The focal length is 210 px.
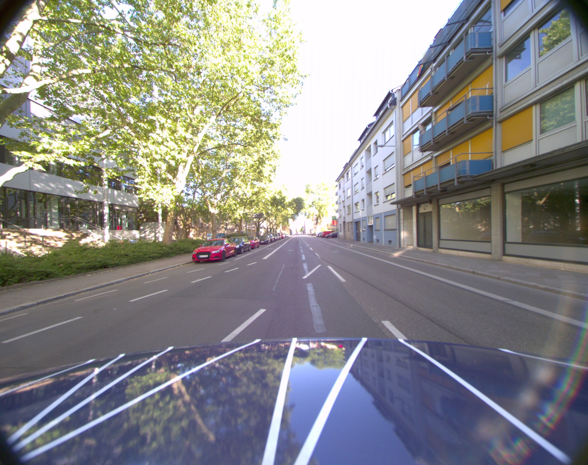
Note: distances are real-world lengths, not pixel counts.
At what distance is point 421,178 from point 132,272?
16.7 metres

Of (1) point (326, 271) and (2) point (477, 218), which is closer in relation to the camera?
(1) point (326, 271)

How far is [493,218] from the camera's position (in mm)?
9146

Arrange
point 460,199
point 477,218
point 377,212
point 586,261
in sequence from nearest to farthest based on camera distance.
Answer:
point 586,261 < point 460,199 < point 477,218 < point 377,212

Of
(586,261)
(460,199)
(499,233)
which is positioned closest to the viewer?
(586,261)

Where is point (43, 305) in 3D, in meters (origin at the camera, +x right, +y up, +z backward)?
(-6.63, -1.86, -5.44)

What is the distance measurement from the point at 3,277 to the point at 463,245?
18.3m

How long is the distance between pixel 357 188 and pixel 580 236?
20555 millimetres

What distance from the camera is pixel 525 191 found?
7889mm

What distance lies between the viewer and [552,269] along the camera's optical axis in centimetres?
714

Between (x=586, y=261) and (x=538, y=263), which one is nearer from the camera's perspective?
(x=586, y=261)

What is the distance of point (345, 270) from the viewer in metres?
8.88

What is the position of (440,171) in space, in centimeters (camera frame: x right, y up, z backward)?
(731, 315, -1036)

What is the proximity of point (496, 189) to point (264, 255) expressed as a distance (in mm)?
13723

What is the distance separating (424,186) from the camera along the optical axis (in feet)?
38.6

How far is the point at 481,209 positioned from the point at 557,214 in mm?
4566

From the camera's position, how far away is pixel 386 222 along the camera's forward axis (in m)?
20.6

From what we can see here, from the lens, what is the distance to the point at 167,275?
9453 mm

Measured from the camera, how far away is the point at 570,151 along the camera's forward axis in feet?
19.0

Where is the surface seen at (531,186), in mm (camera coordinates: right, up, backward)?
(8840, 1818, -7719)

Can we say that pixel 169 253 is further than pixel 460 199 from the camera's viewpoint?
Yes

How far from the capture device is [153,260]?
1242cm

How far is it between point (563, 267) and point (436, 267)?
11.8 feet
